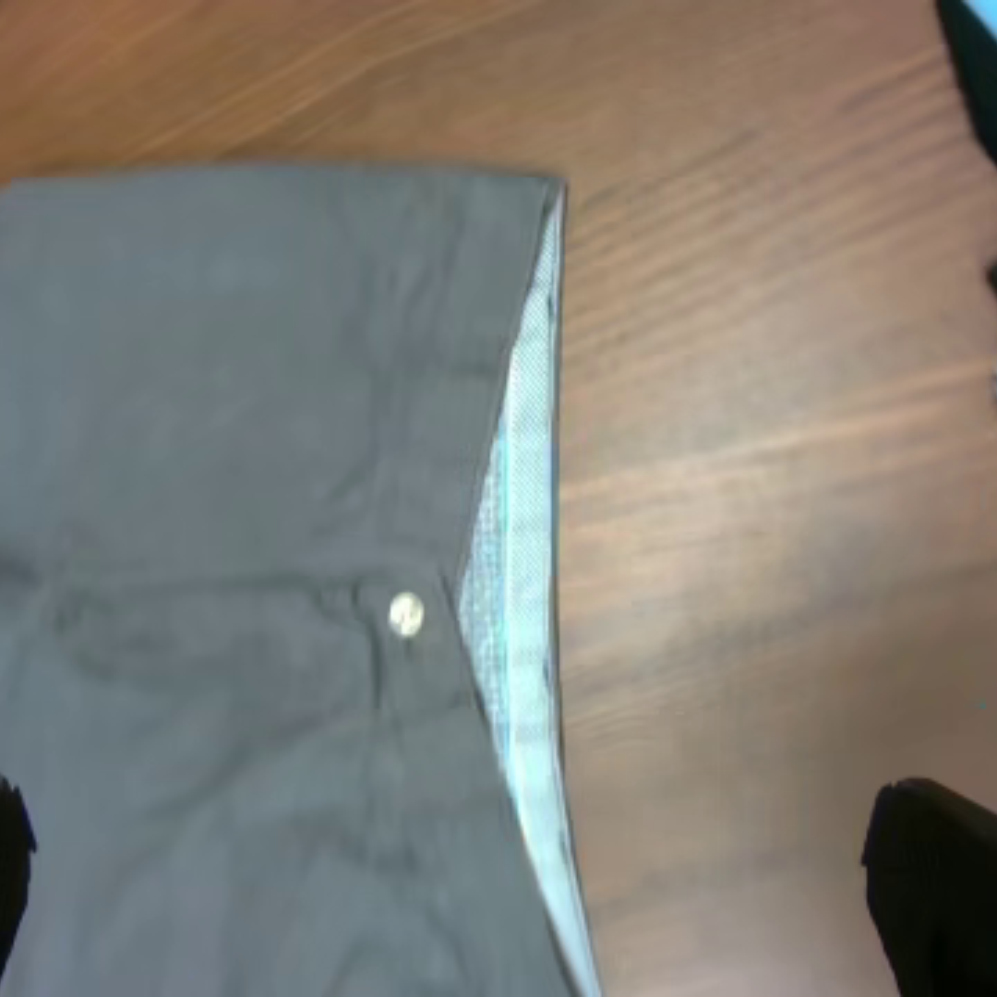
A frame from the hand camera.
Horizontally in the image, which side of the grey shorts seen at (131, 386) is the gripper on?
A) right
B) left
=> A)
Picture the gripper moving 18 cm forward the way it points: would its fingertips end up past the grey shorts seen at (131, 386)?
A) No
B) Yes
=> A)
